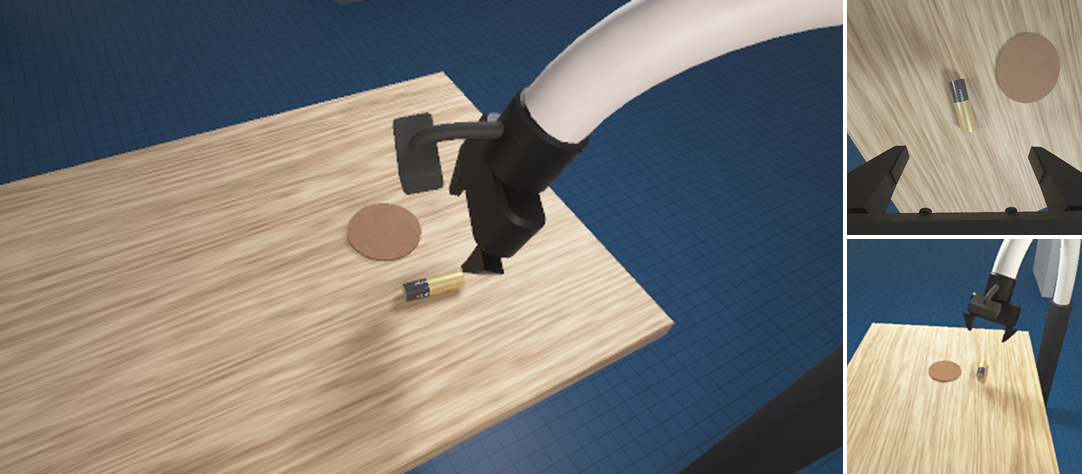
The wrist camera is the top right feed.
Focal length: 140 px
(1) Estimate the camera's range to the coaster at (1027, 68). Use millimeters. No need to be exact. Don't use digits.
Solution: One hundred ninety-one millimetres
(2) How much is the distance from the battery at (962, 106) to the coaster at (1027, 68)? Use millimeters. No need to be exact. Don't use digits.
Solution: One hundred four millimetres
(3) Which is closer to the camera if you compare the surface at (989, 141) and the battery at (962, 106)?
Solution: The battery at (962, 106)
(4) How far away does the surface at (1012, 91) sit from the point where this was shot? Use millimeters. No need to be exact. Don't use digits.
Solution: One hundred ninety-eight millimetres
